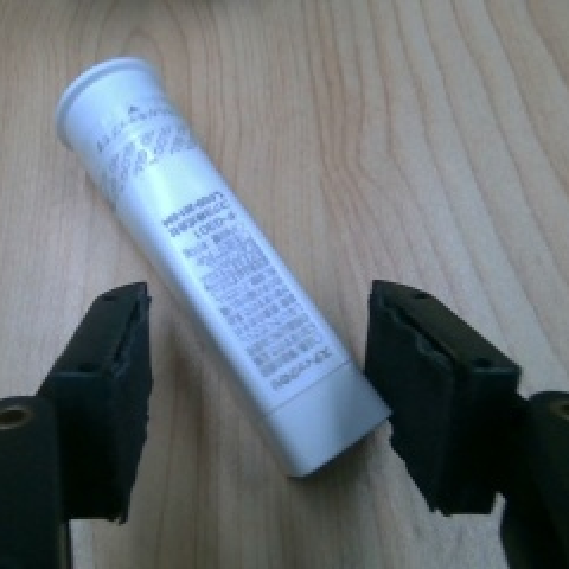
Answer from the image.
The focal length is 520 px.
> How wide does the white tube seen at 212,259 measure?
2.0 cm
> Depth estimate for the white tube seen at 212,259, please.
9.5 cm
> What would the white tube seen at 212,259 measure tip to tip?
8.8 cm
